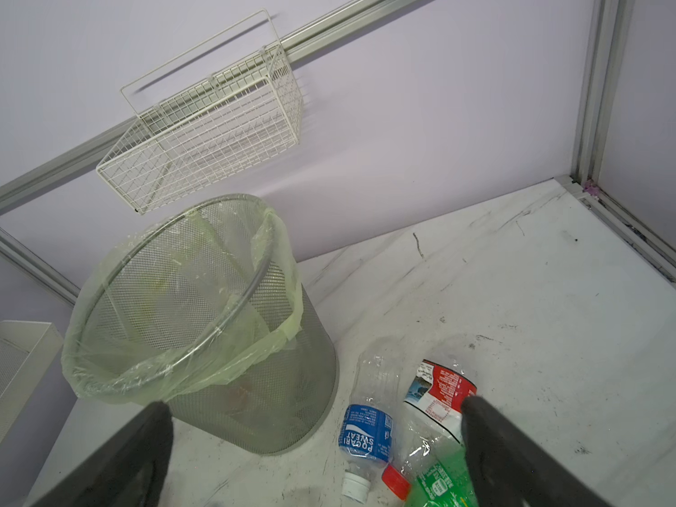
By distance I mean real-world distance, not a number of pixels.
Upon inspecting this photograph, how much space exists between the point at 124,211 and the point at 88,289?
1.031 feet

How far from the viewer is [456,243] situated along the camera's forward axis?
60.0 cm

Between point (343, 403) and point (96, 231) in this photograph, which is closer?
point (343, 403)

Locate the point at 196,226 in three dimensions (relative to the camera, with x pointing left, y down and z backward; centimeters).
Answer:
(21.8, -3.8, -44.9)

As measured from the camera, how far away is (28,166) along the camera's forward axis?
1.733ft

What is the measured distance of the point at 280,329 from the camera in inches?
11.25

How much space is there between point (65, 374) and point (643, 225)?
0.839 m

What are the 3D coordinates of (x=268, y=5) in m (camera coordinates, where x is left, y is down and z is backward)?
(0.100, -0.326, -0.409)

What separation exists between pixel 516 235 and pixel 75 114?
79.2 centimetres

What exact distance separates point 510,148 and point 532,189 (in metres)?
0.089

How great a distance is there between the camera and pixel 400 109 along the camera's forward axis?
20.86 inches

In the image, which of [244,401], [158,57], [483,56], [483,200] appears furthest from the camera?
[483,200]

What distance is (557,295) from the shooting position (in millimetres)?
477

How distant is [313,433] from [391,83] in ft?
1.726

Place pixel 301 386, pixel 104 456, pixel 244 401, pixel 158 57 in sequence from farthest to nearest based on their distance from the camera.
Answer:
pixel 158 57 > pixel 301 386 > pixel 244 401 > pixel 104 456

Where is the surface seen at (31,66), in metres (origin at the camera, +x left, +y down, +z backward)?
(0.480, -0.273, -0.424)

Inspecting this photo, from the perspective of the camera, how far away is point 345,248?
2.281ft

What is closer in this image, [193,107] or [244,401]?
[244,401]

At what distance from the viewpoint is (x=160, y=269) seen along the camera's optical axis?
44.3 centimetres

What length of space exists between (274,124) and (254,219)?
0.660 feet

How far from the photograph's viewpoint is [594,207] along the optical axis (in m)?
0.565

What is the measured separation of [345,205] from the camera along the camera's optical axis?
65.1cm
